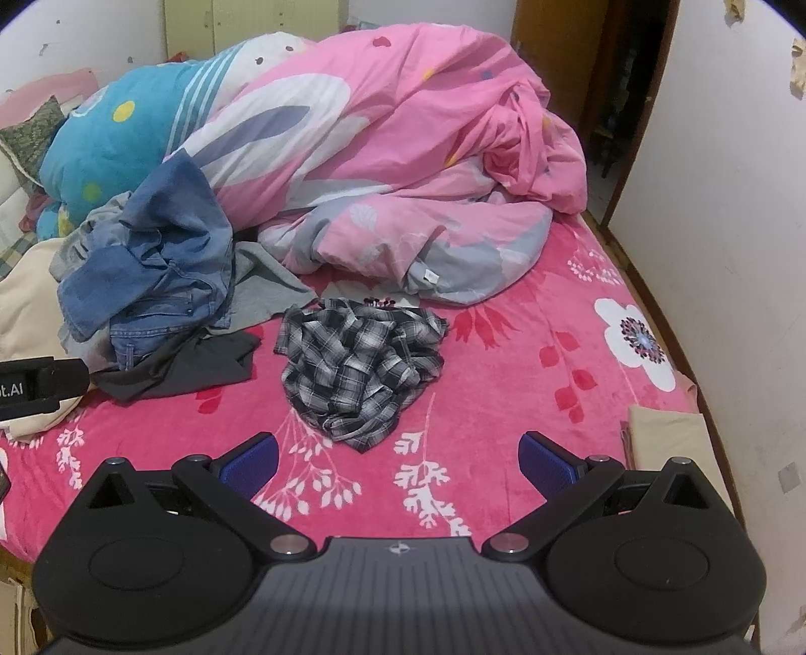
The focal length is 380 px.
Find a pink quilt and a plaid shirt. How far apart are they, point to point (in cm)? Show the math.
Pink quilt: at (555, 355), depth ≈ 64.2 cm
Plaid shirt: at (359, 362), depth ≈ 53.2 cm
Gap across the image ≈ 34.1 cm
Depth gap = 64.2 - 53.2 = 11.0 cm
Straight-line distance = √(gap across the image² + depth gap²) = √(34.1² + 11.0²) = 35.8 cm
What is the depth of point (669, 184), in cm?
136.8
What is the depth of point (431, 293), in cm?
69.5
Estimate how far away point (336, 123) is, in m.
0.62
